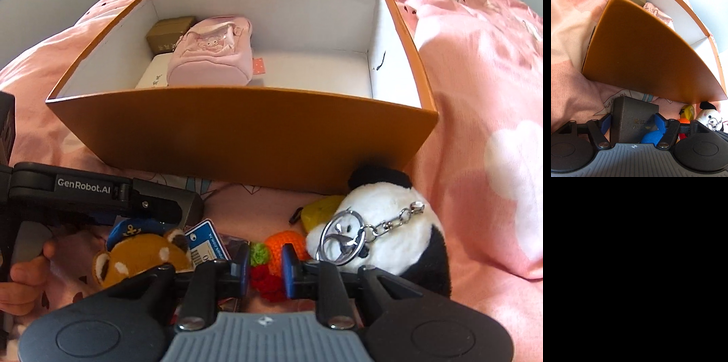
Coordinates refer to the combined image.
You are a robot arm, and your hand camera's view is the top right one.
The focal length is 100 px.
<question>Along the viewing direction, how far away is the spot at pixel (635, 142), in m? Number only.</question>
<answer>0.123</answer>
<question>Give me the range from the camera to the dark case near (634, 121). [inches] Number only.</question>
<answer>5.0</answer>
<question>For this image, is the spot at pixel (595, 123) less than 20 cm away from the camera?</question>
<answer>yes</answer>
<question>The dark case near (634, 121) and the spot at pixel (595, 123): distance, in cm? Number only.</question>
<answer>5.4</answer>
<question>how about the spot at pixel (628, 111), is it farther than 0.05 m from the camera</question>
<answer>yes</answer>
